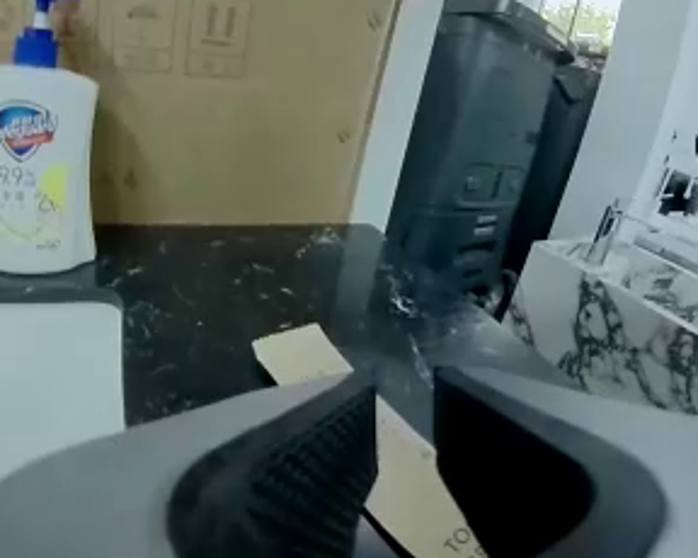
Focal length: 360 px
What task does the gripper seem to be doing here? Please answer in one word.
Grasping
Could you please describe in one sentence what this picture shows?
A gripper's two dark jaws reach over a dark marbled surface towards a flat beige strip, with a white pump bottle, a cardboard box and a dark bin nearby.
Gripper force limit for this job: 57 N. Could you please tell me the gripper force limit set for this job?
The gripper force limit is 57 N.
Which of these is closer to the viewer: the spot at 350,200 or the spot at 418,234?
The spot at 350,200
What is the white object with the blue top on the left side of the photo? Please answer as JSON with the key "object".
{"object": "pump bottle"}
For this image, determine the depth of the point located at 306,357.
Approximately 9 inches
